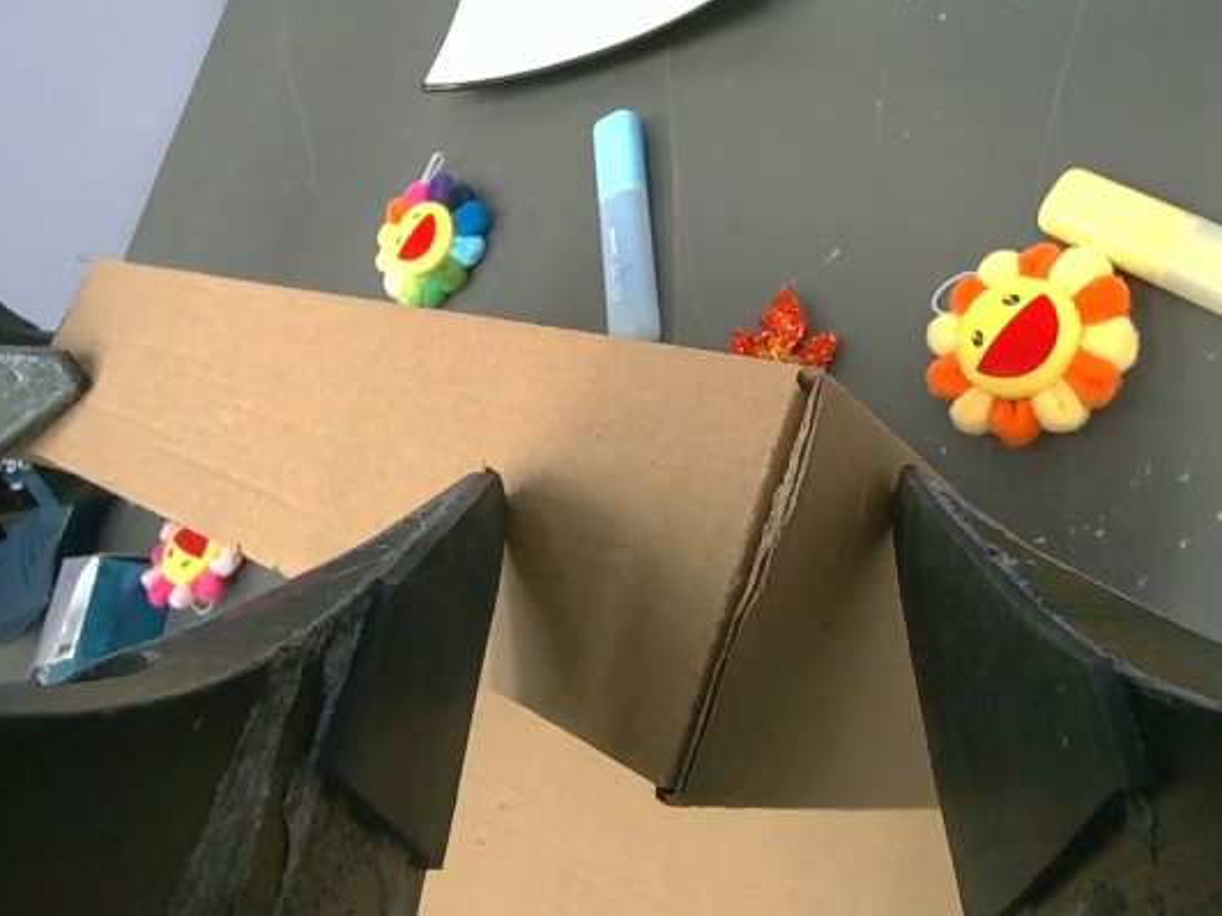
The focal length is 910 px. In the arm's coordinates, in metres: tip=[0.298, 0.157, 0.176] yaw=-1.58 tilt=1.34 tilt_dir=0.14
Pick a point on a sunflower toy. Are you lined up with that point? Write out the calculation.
Sunflower toy: pixel (1034, 346)
Where the gripper would land, going straight down: (702, 493)
Offset right in the picture ≈ 0.030 m
Offset up in the picture ≈ 0.077 m
Picture right, in the arm's axes = (cos(yaw), sin(yaw)) = (cos(-1.58), sin(-1.58)) = (-0.009, -1.000)
Picture up, in the arm's axes = (-sin(yaw), cos(yaw)) = (1.000, -0.009)
Move = offset right * picture right + offset up * picture up = 0.030 * (-0.009, -1.000) + 0.077 * (1.000, -0.009) = (0.077, -0.031) m
Target = tip + move = (0.298, 0.157) + (0.077, -0.031) = (0.375, 0.126) m
Distance to move = sqrt(0.077^2 + (-0.031)^2) = 0.083 m
Lined up (within 0.02 m)? 0.083 >= 0.02, so no
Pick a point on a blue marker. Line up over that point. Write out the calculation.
Blue marker: pixel (629, 284)
Where the gripper would land, going straight down: (702, 493)
Offset right in the picture ≈ -0.128 m
Offset up in the picture ≈ 0.148 m
Picture right, in the arm's axes = (cos(yaw), sin(yaw)) = (cos(-1.58), sin(-1.58)) = (-0.009, -1.000)
Picture up, in the arm's axes = (-sin(yaw), cos(yaw)) = (1.000, -0.009)
Move = offset right * picture right + offset up * picture up = -0.128 * (-0.009, -1.000) + 0.148 * (1.000, -0.009) = (0.149, 0.127) m
Target = tip + move = (0.298, 0.157) + (0.149, 0.127) = (0.447, 0.284) m
Distance to move = sqrt(0.149^2 + 0.127^2) = 0.196 m
Lined up before the move (within 0.02 m)? 0.196 >= 0.02, so no
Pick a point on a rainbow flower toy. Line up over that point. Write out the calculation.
Rainbow flower toy: pixel (431, 238)
Where the gripper would land, going straight down: (702, 493)
Offset right in the picture ≈ -0.255 m
Offset up in the picture ≈ 0.212 m
Picture right, in the arm's axes = (cos(yaw), sin(yaw)) = (cos(-1.58), sin(-1.58)) = (-0.009, -1.000)
Picture up, in the arm's axes = (-sin(yaw), cos(yaw)) = (1.000, -0.009)
Move = offset right * picture right + offset up * picture up = -0.255 * (-0.009, -1.000) + 0.212 * (1.000, -0.009) = (0.214, 0.253) m
Target = tip + move = (0.298, 0.157) + (0.214, 0.253) = (0.512, 0.410) m
Distance to move = sqrt(0.214^2 + 0.253^2) = 0.331 m
Lined up before the move (within 0.02 m)? 0.331 >= 0.02, so no
